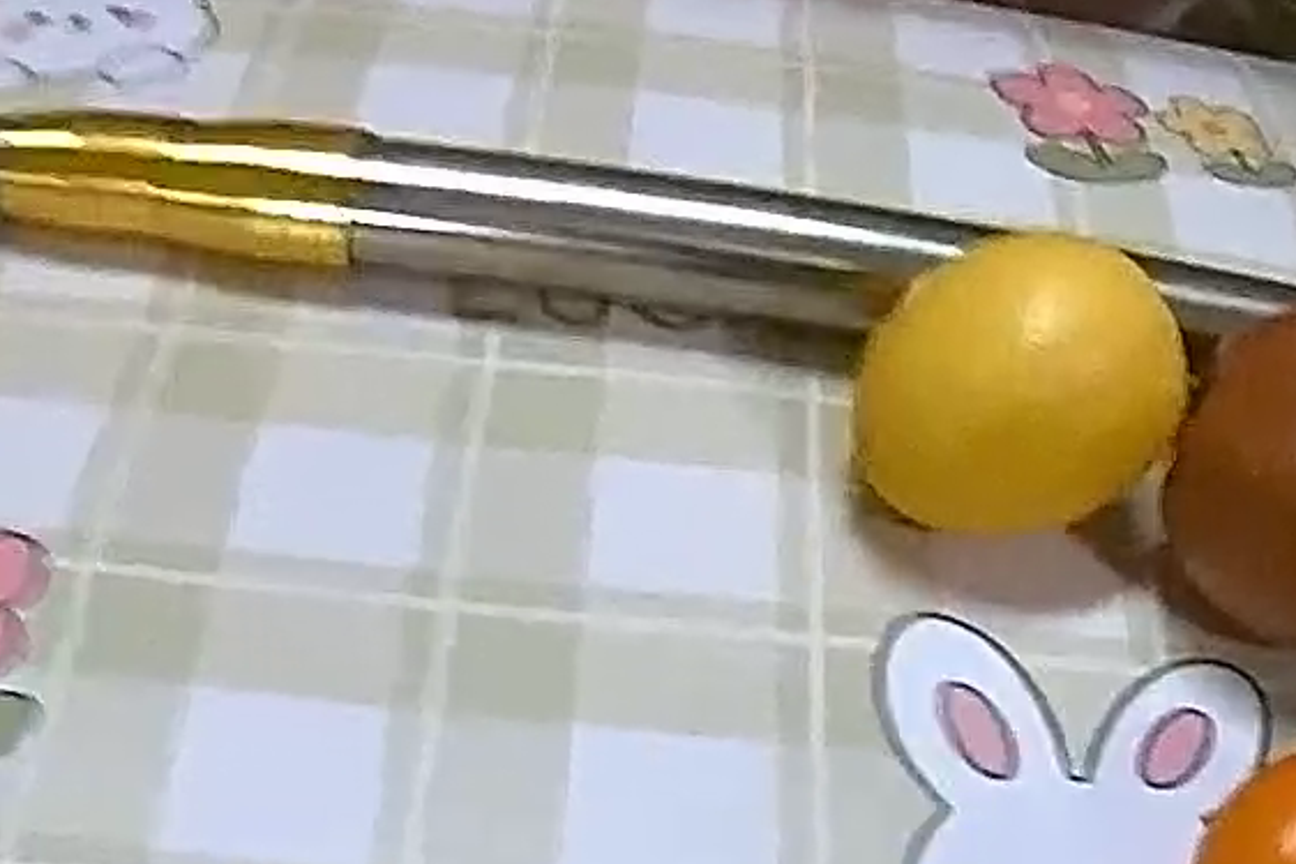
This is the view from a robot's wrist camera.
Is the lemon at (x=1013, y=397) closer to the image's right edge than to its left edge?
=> yes
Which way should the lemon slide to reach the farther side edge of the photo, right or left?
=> left
